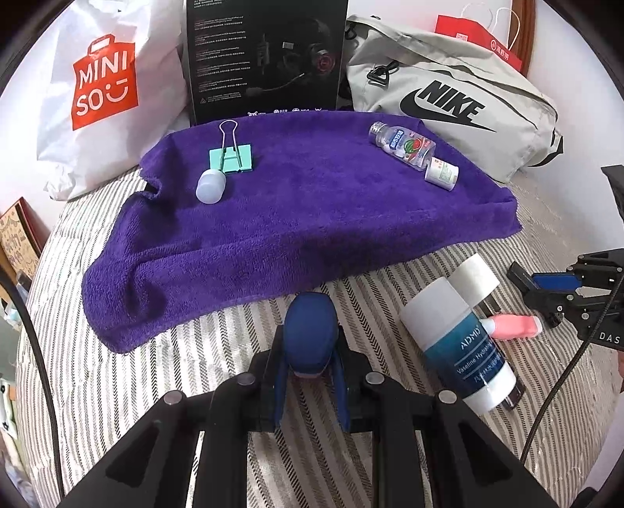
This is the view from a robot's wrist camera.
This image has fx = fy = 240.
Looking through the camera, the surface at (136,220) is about 123 mm away.
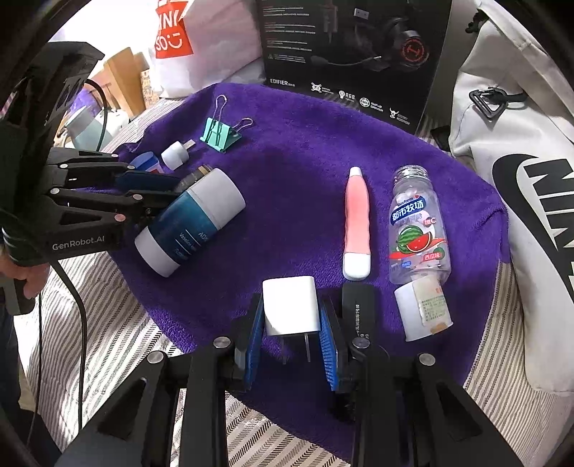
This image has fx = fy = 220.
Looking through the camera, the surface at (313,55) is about 179 mm away.
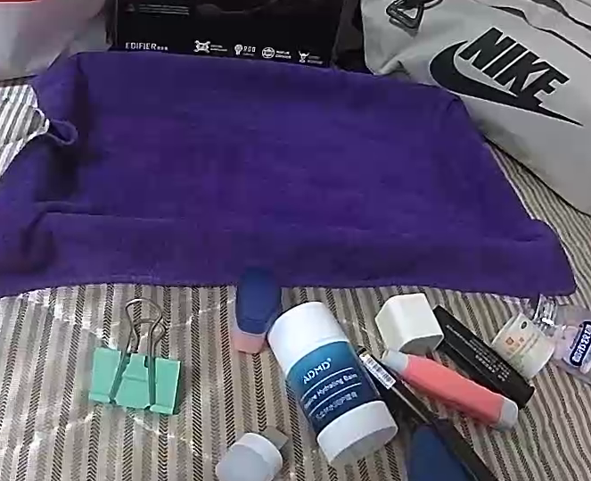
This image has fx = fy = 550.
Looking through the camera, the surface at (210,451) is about 235 mm away.
